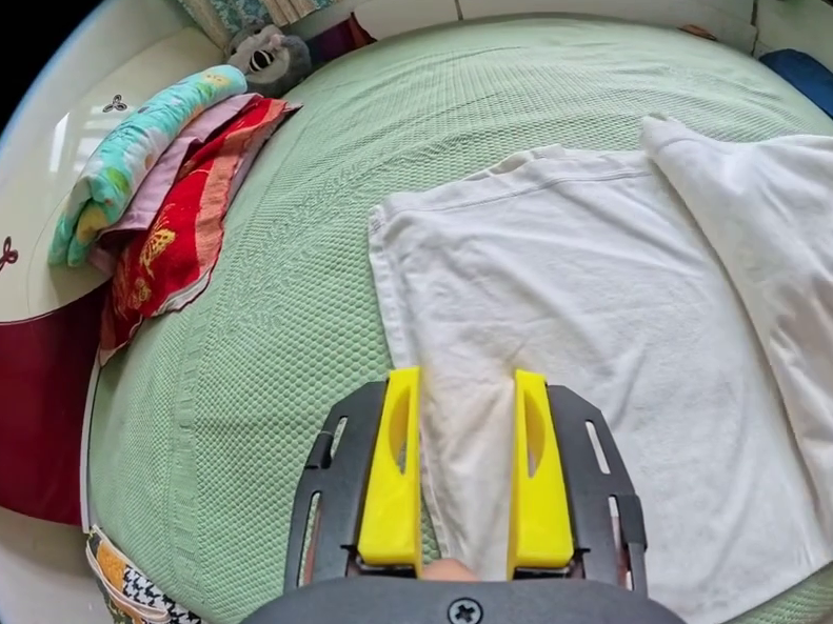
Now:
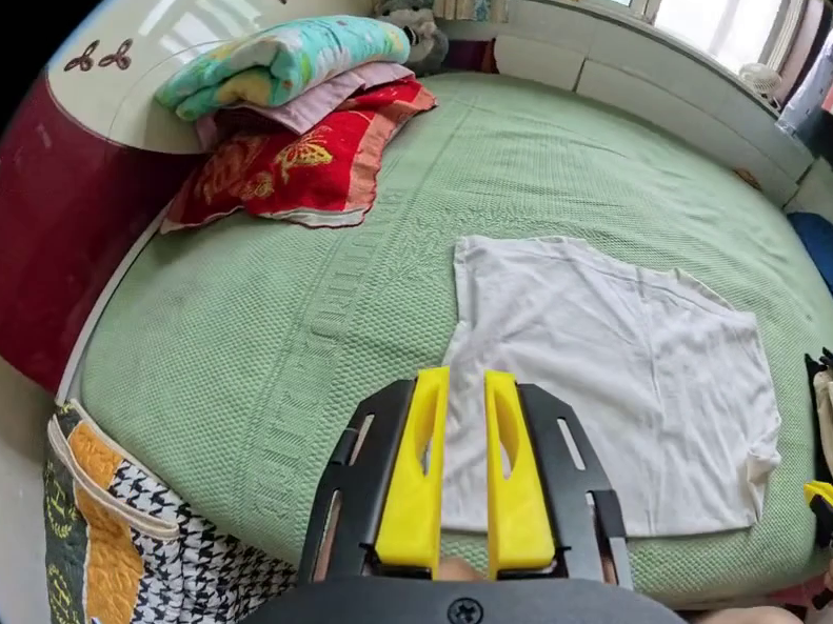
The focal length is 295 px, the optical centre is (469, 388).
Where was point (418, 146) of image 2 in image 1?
[269, 162]
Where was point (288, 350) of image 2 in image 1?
[172, 449]
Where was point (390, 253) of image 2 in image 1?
[221, 308]
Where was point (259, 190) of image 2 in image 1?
[142, 295]
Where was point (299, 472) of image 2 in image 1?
[198, 566]
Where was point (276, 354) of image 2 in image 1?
[166, 455]
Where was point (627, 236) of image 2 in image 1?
[507, 123]
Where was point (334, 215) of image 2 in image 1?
[192, 287]
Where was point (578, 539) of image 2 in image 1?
moved
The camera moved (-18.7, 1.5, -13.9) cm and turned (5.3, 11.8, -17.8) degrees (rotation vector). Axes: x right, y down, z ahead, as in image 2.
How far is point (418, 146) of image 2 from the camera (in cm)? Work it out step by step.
Match in image 1: (269, 162)
Lens distortion: too large to triangulate
Depth ≈ 46.8 cm
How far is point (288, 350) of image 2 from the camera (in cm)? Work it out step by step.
Match in image 1: (172, 449)
Lens distortion: too large to triangulate
Depth ≈ 29.0 cm
